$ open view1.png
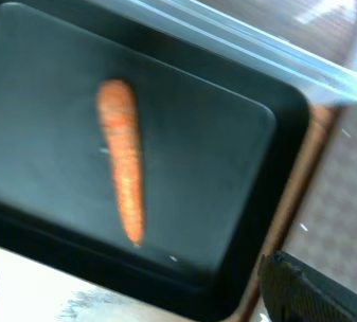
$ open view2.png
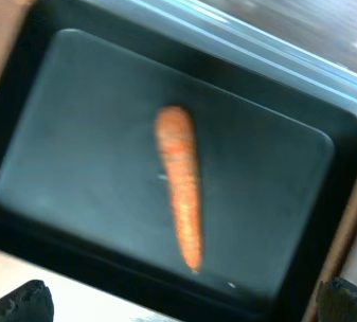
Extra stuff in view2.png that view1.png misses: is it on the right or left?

left

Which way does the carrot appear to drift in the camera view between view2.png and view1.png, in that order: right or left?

left

